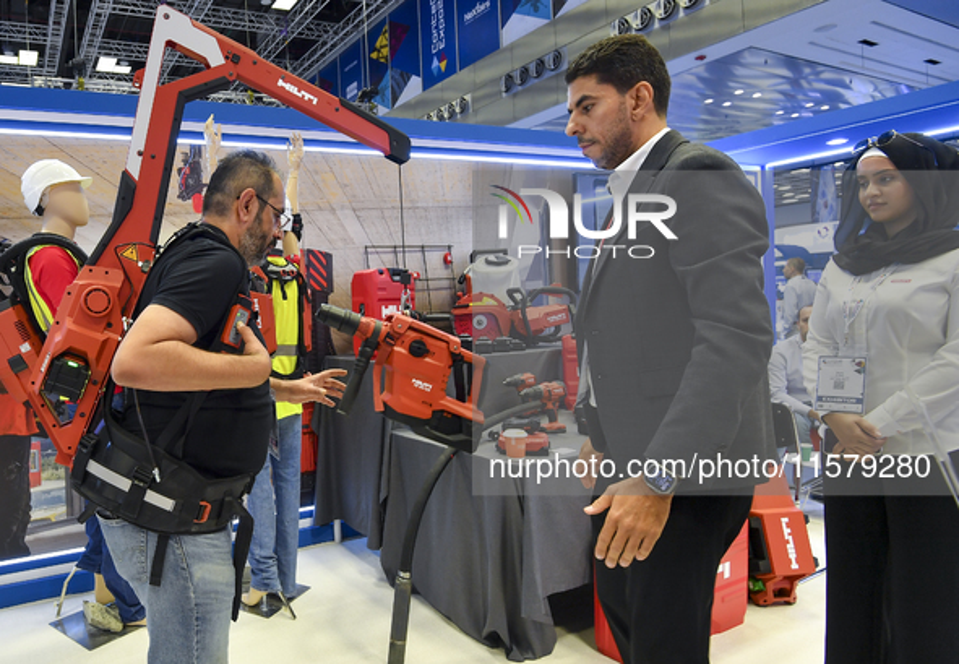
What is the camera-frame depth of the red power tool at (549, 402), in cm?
278.1
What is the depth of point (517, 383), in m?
2.886
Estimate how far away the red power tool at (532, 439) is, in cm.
256.2
